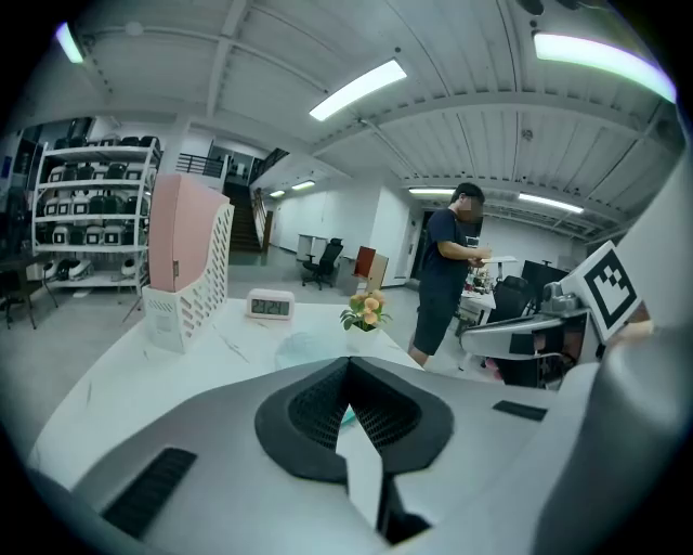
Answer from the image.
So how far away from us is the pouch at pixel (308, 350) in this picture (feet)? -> 0.9 feet
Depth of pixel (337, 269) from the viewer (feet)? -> 11.5 feet
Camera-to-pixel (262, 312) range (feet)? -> 1.4 feet
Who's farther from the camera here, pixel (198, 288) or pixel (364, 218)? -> pixel (364, 218)
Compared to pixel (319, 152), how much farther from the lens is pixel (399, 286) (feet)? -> 7.2 feet
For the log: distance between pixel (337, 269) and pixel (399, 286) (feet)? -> 7.6 feet
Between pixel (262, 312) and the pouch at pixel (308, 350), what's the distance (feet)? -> 0.8 feet
